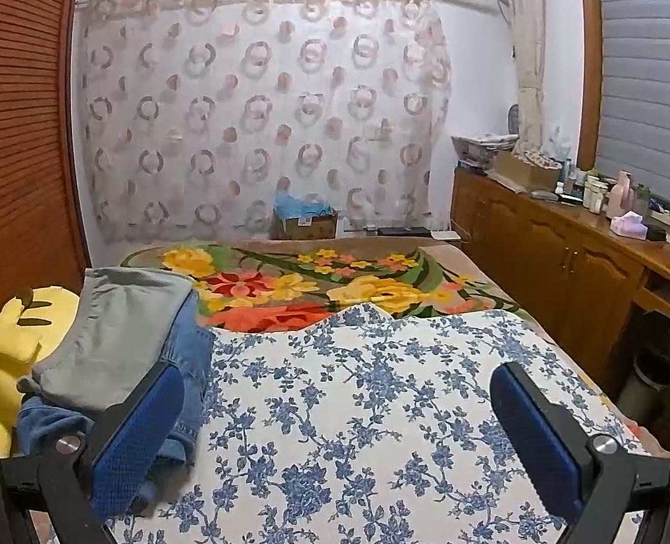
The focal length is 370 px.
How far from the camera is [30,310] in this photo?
591 mm

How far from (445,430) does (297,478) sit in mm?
173

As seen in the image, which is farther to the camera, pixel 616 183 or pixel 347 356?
pixel 616 183

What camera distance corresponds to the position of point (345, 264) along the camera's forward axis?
4.685 ft

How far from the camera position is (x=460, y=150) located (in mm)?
2247

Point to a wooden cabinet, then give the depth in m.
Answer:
(570, 269), 1.411 m

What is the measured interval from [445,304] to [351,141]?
1304 millimetres

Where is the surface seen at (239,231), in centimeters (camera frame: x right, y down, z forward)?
(-58.2, -24.6, 217.7)

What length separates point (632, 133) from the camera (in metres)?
1.35

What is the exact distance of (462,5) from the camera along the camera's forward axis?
71.89 inches

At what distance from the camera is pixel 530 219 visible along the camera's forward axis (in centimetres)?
166.2

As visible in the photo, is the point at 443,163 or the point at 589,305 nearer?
the point at 589,305

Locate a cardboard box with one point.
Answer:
(304,222)

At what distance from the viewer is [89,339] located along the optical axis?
12.60 inches

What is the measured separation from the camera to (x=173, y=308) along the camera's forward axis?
0.38 meters

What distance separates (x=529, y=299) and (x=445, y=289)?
0.73 metres

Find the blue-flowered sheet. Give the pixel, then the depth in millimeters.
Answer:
(357, 437), 369 millimeters

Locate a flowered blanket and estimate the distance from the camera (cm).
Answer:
(321, 288), 124.9 cm

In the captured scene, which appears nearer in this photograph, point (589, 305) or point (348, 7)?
point (589, 305)

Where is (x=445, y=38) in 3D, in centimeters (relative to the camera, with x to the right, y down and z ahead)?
(70.3, -148.0, 192.1)

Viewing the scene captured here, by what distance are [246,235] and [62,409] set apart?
6.600 ft

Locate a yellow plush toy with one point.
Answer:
[16, 335]
